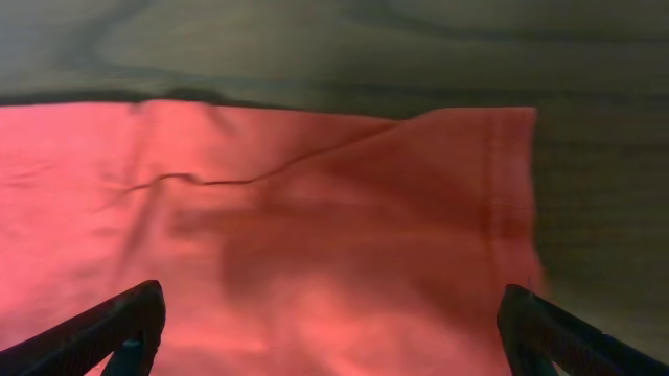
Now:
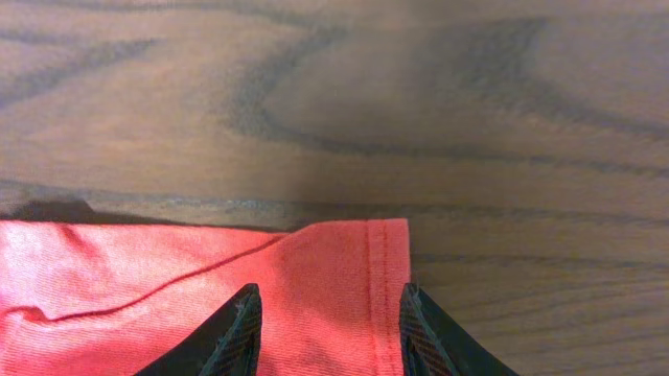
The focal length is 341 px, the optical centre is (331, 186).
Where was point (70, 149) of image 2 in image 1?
[208, 42]
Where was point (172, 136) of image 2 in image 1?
[297, 27]
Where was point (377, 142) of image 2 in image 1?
[499, 28]
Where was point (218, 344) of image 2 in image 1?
on the gripper
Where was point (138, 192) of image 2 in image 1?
[266, 79]
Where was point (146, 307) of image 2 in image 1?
[274, 179]
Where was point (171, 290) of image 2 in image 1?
[296, 165]
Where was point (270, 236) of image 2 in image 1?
[386, 119]
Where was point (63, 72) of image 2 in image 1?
out of view
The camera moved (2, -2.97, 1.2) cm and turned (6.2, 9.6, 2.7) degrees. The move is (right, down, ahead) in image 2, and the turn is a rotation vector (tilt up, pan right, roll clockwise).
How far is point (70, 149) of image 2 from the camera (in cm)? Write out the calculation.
Same point in image 1: (208, 42)
Lens distortion: small
With the camera's turn undone = (208, 42) rotated by (-6.2, -9.6, -2.7) degrees = (139, 82)
Shift in x = 139 - 70 = 69 px
Pixels from centre = 139 - 331 = -192 px
Depth = (focal length * move right - pixels from centre * move ahead) / shift = (341 * 2 - (-192) * 1.2) / 69 = (682 - (-230.4)) / 69 = 912.4 / 69 = 13.2 cm
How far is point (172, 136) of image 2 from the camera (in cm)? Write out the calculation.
Same point in image 1: (297, 27)
Lens distortion: small
With the camera's turn undone = (297, 27) rotated by (-6.2, -9.6, -2.7) degrees = (234, 69)
Shift in y = 69 - 136 = -67 px
Pixels from centre = 69 - 186 = -117 px
Depth = (focal length * move down - pixels from centre * move ahead) / shift = (341 * (-2.97) - (-117) * 1.2) / (-67) = (-1012.77 - (-140.4)) / (-67) = -872.37 / (-67) = 13.0 cm
